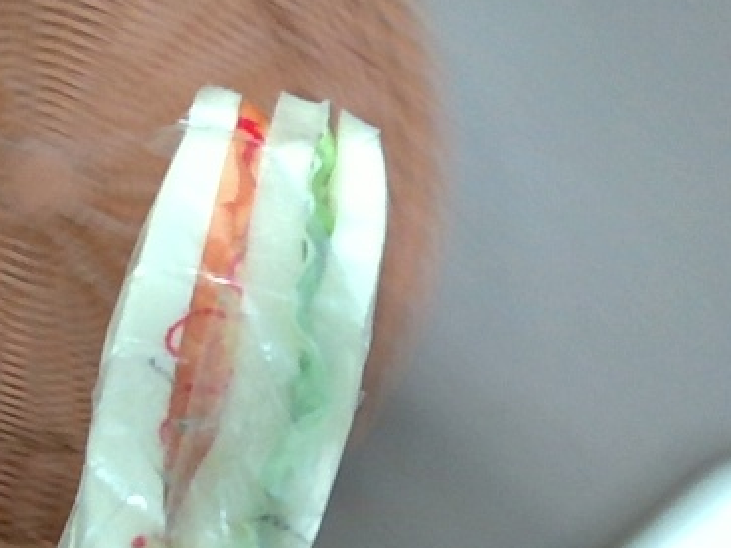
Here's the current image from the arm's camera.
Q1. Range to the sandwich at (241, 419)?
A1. Roughly 11 centimetres.

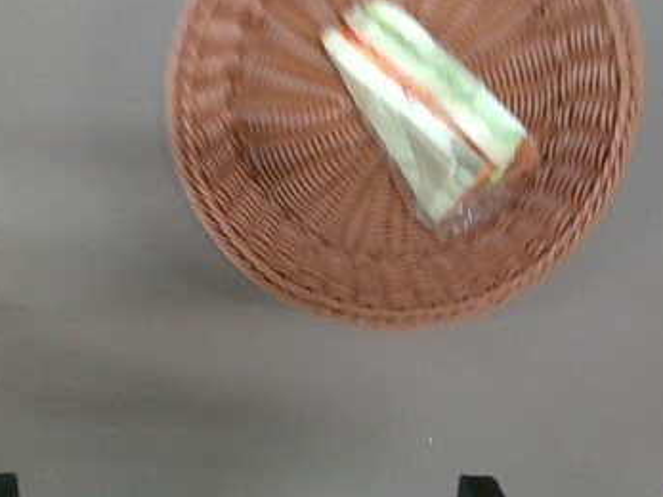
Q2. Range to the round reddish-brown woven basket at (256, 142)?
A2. Roughly 50 centimetres.

